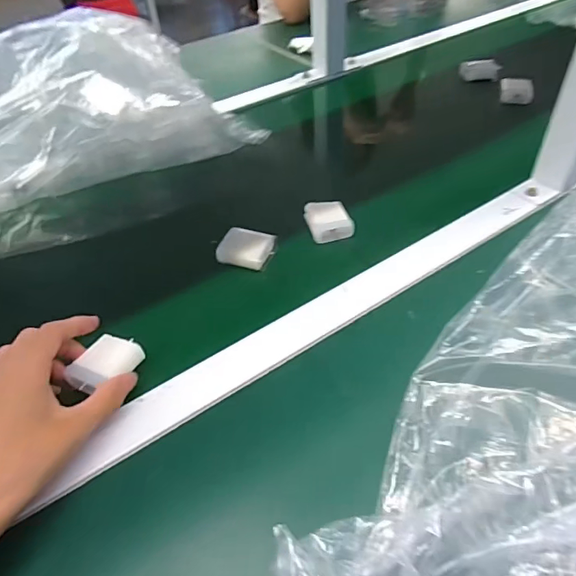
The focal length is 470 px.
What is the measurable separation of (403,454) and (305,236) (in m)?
0.264

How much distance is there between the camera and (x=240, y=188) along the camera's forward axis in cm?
66.1

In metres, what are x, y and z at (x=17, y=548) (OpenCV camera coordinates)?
(-0.163, 0.158, 0.286)

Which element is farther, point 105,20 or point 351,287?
point 105,20

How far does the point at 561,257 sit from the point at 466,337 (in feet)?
0.405

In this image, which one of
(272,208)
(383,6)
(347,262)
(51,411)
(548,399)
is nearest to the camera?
(51,411)

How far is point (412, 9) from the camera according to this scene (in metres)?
1.029

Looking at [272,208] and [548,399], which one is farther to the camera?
[272,208]

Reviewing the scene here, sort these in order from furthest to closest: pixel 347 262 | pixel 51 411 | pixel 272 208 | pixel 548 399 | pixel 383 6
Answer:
1. pixel 383 6
2. pixel 272 208
3. pixel 347 262
4. pixel 548 399
5. pixel 51 411

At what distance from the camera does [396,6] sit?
1.036m

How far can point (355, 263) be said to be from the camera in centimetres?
48.3

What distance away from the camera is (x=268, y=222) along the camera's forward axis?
64.7 centimetres

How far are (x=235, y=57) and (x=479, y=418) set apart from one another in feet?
2.922

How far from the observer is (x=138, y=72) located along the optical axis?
0.662 m

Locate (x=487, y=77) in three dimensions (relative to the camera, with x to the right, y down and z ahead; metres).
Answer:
(0.329, -0.345, 0.772)

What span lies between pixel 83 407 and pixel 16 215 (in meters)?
0.390

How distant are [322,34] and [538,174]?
430mm

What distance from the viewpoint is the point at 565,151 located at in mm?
509

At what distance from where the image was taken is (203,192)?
0.666 m

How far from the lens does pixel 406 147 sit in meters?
1.314

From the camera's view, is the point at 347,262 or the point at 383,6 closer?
the point at 347,262

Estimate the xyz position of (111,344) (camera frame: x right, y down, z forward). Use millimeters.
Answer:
(-143, 46, 386)

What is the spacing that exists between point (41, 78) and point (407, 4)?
79.6 centimetres
